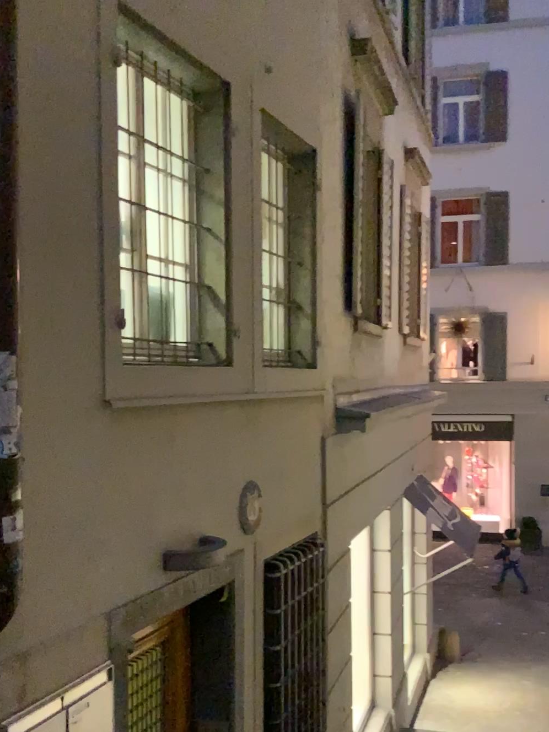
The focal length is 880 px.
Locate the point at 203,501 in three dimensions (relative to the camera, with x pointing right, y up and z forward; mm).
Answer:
(-333, -641, 4083)

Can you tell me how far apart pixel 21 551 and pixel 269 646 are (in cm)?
239

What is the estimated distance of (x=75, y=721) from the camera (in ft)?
9.94

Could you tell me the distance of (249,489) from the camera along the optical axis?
4575mm

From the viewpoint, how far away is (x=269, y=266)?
198 inches

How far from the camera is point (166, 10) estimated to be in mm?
3780

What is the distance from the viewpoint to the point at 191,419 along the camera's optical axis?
399 centimetres

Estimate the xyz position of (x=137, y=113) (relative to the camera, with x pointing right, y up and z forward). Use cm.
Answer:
(-59, 109, 381)

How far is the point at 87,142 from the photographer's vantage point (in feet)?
10.4

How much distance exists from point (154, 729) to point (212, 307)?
6.73 ft

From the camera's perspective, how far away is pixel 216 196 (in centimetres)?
444

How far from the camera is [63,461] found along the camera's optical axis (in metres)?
3.03

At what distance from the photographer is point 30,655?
2821 millimetres

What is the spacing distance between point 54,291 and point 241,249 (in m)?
1.76

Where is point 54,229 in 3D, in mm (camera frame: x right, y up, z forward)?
(-753, 469, 3003)
